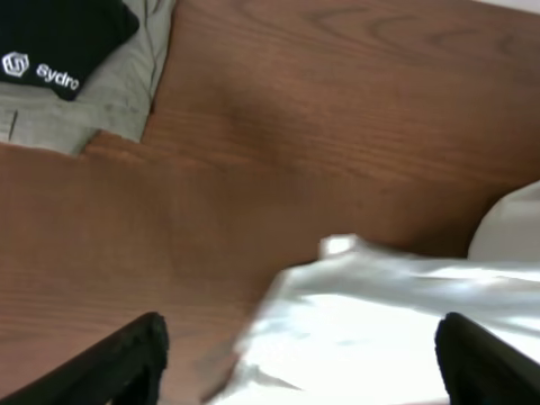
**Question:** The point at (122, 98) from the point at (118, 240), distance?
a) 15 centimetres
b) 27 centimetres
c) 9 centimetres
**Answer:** a

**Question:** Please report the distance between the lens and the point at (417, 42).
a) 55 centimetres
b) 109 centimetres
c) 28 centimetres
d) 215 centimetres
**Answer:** a

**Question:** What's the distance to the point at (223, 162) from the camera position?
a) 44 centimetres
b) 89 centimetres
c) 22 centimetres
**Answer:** a

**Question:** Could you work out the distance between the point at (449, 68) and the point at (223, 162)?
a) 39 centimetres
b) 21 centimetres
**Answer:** a

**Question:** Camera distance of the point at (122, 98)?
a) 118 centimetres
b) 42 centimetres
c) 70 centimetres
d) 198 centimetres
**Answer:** b

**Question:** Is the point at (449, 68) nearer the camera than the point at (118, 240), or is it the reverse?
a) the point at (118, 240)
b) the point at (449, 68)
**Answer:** a

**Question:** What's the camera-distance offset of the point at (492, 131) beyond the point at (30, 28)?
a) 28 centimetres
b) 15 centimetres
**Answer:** b

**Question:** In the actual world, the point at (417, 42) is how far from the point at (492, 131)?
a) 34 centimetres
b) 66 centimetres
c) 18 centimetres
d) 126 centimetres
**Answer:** c

